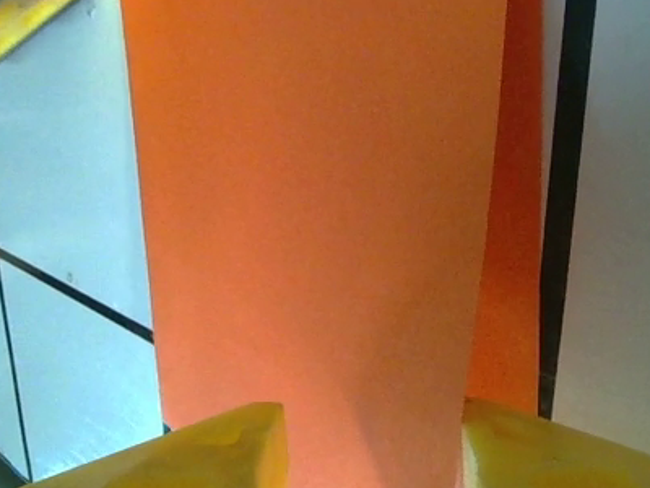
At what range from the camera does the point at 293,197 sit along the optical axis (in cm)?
12.1

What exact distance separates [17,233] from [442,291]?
16.3cm

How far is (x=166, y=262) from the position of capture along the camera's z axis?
15.6 centimetres

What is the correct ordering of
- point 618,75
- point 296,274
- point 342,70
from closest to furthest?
point 618,75 < point 342,70 < point 296,274

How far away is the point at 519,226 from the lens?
3.58 inches

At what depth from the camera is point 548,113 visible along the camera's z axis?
0.083m

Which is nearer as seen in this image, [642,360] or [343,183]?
[642,360]

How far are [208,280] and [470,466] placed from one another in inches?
3.33

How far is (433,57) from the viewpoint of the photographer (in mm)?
93

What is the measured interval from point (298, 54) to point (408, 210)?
3.4 cm

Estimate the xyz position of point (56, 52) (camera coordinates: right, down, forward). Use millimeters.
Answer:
(-70, -50, 167)

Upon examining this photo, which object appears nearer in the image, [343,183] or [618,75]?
[618,75]

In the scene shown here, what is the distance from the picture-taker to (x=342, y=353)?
0.123 metres

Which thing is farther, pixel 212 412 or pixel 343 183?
pixel 212 412

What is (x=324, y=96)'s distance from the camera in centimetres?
10.9

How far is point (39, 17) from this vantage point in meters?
0.137

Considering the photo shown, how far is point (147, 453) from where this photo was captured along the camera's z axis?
7.8 cm

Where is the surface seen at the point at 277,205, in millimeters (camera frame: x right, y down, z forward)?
(-9, -7, 124)

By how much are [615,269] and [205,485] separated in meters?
0.057

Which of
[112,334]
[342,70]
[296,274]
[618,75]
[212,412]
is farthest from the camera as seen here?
[112,334]

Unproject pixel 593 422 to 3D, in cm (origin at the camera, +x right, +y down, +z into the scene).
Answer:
(3.8, 2.5, 9.1)

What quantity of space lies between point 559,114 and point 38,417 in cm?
22.5

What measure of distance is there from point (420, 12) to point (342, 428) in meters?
0.080
